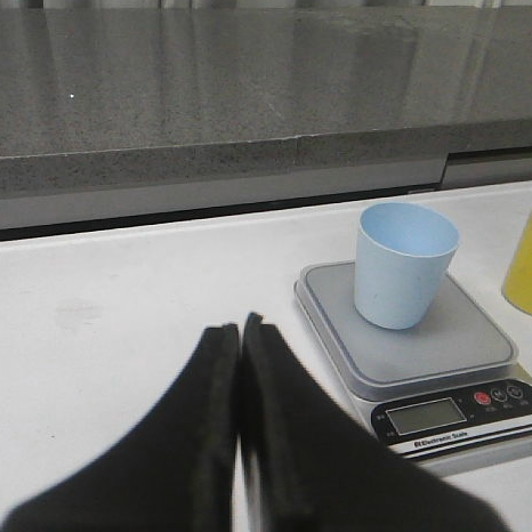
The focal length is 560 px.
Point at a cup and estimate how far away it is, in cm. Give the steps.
Position in the image: (406, 241)
Endpoints: (395, 329), (413, 204)
Apparent size = sqrt((413 - 395)**2 + (329 - 204)**2) = 126 px
Real size ~ 10.1 cm
Distance from the camera = focal length * real size / apparent size = 560 * 10.1 / 126 = 44.9 cm
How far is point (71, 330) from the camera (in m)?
0.482
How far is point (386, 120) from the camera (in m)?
0.666
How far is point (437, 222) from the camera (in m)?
0.438
